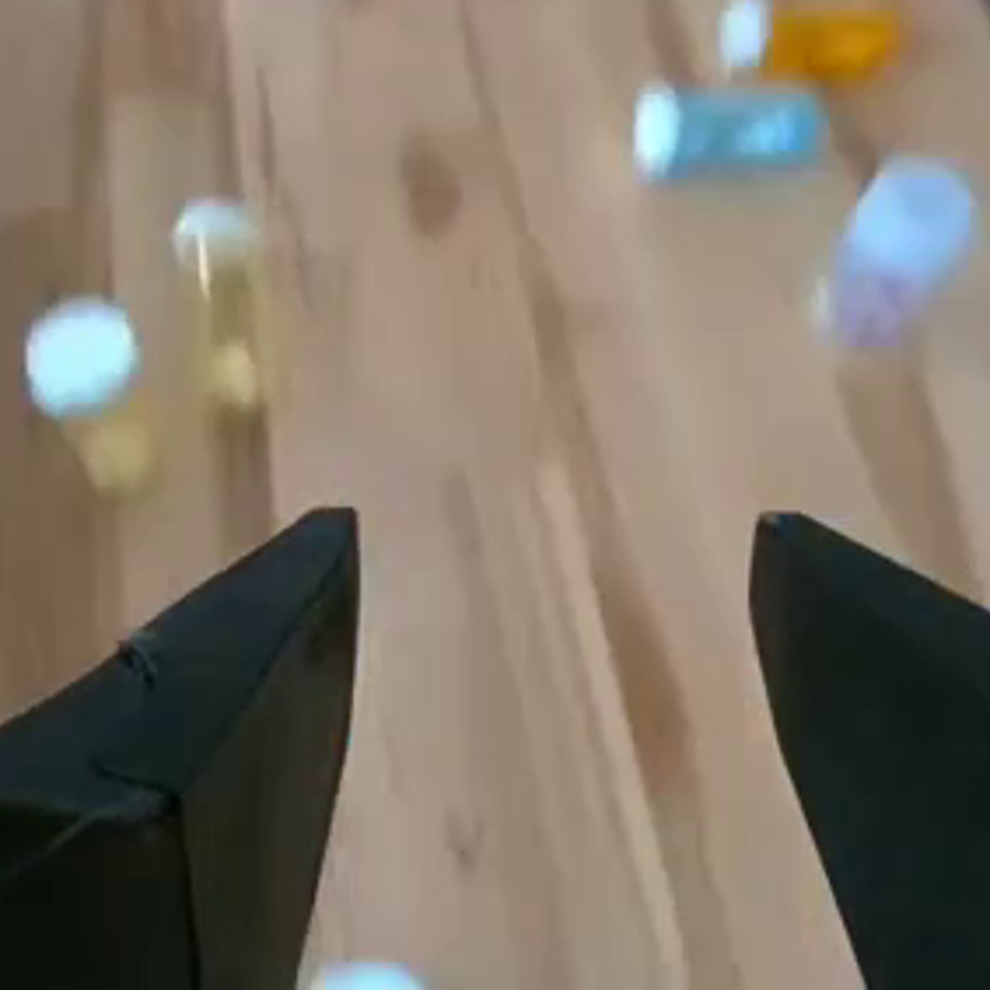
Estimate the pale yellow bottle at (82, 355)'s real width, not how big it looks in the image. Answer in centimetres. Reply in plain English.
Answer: The real width of the pale yellow bottle at (82, 355) is roughly 2.4 centimetres.
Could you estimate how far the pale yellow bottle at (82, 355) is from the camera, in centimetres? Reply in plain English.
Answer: In this image, the depth of the pale yellow bottle at (82, 355) is roughly 27.9 centimetres.
